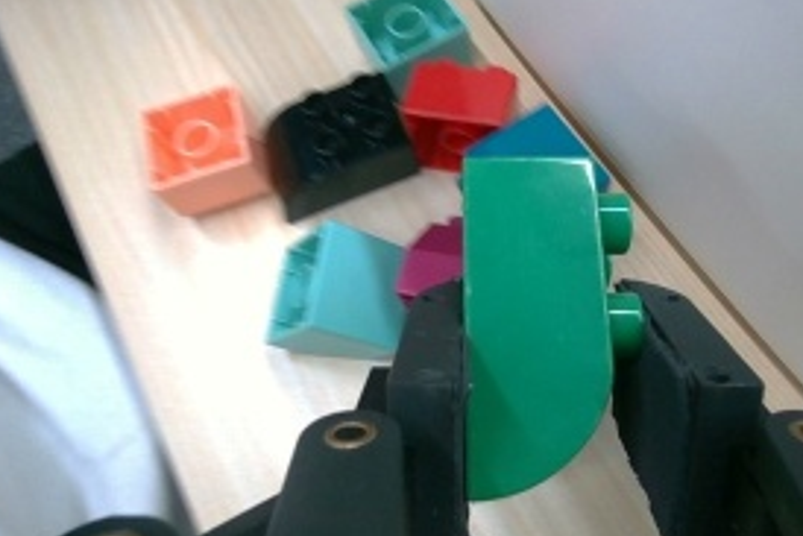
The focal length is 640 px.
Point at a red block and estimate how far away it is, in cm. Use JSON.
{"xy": [455, 106], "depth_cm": 18.7}
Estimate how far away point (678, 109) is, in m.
0.152
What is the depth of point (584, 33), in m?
0.170
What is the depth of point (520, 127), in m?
0.183
